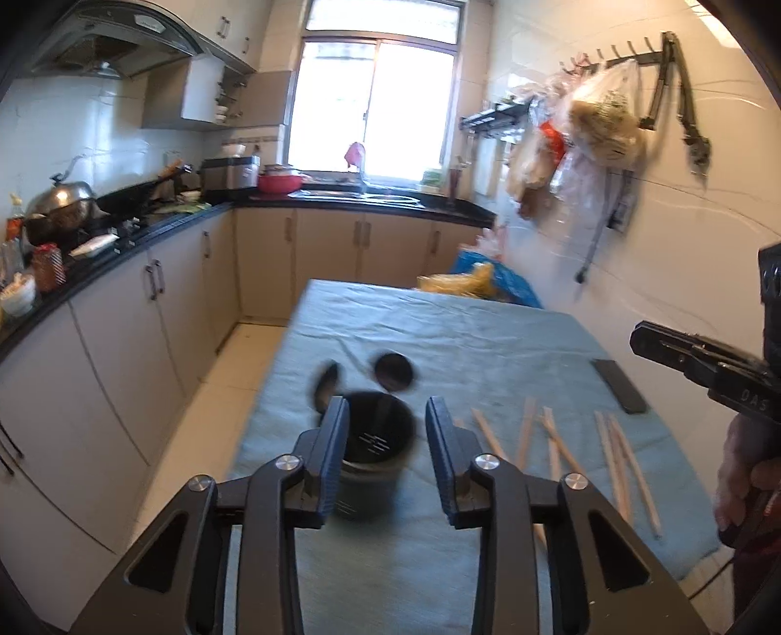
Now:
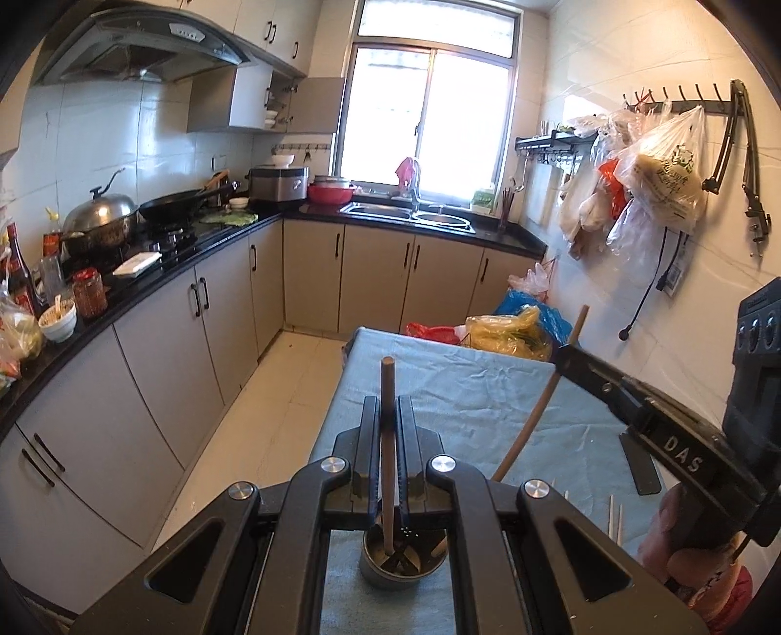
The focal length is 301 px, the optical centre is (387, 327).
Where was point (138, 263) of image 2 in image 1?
[95, 243]
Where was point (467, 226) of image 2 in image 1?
[416, 202]
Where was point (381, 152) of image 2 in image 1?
[329, 140]
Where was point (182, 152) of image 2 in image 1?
[137, 149]
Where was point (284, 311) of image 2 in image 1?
[240, 302]
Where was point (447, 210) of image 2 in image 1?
[396, 191]
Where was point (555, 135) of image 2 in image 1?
[498, 107]
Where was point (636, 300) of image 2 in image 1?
[587, 242]
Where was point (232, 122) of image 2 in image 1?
[185, 115]
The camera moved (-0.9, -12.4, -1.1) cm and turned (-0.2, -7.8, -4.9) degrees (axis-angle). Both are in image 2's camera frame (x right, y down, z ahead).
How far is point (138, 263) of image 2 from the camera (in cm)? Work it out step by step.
In image 1: (95, 243)
Lens distortion: too large to triangulate
Estimated depth ≈ 64.6 cm
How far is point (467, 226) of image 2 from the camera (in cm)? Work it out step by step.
In image 1: (416, 202)
Lens distortion: too large to triangulate
Estimated depth ≈ 162.5 cm
